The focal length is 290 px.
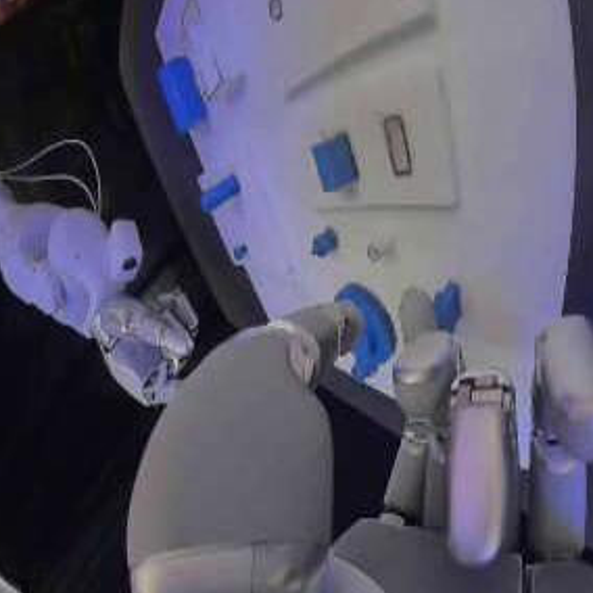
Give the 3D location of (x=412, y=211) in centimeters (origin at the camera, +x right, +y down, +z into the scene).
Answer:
(6.1, -3.9, 14.5)

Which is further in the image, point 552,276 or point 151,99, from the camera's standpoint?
point 151,99

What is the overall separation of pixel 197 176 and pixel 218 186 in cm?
17.9

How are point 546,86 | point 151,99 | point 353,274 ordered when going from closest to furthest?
point 546,86 < point 353,274 < point 151,99

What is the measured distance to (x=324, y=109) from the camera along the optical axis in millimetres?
158

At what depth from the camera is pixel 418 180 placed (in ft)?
0.415

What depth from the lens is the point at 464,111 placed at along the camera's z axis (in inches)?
3.86

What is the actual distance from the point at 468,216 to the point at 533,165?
1.50 inches

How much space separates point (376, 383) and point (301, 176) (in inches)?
7.51

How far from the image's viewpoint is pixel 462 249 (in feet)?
0.422

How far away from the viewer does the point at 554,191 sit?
0.258ft

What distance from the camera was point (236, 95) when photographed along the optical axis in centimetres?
22.8

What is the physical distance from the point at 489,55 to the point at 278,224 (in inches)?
8.20

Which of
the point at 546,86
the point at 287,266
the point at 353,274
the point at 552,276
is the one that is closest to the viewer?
the point at 546,86

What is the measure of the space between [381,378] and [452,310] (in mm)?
160

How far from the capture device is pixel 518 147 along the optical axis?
0.279 feet

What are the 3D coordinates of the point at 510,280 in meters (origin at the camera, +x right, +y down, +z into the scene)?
(0.101, -0.010, 0.111)

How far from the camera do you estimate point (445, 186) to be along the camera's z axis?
11.6 centimetres

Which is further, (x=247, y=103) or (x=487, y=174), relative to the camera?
(x=247, y=103)

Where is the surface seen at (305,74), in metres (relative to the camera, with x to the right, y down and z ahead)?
(0.000, -0.104, 0.152)

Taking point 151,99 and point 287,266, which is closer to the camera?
point 287,266

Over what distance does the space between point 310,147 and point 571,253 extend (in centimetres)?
15.7

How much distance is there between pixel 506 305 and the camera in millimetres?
118
